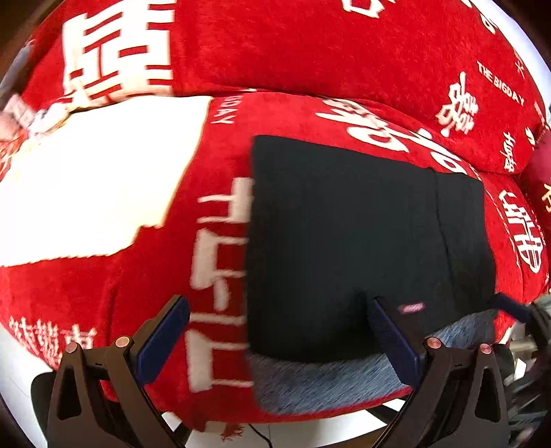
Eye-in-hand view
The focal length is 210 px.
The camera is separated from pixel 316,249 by 11.8 centimeters.
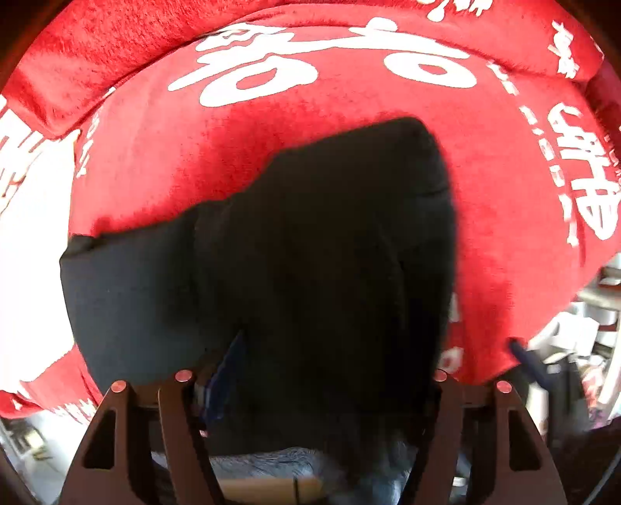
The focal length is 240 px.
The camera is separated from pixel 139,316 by 14.6 centimeters.
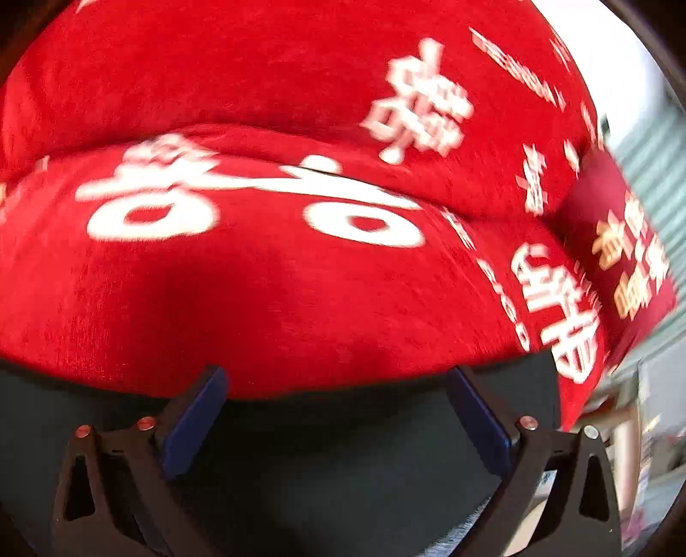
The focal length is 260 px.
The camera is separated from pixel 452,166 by 35.5 centimeters.
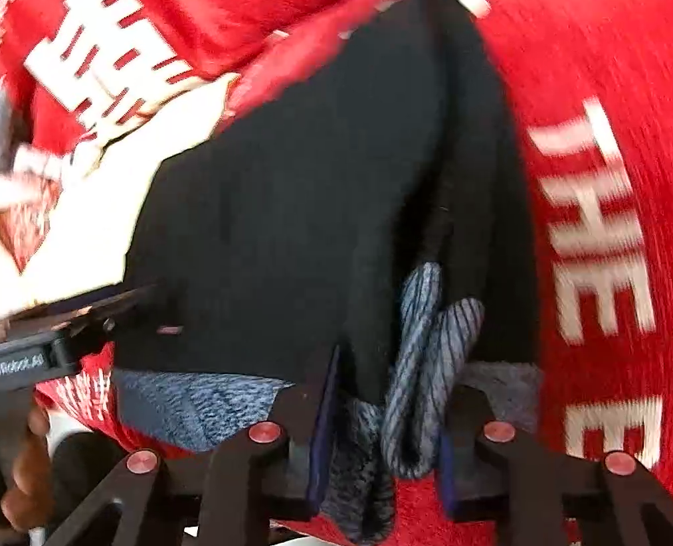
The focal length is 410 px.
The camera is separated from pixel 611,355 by 12.8 centimeters.
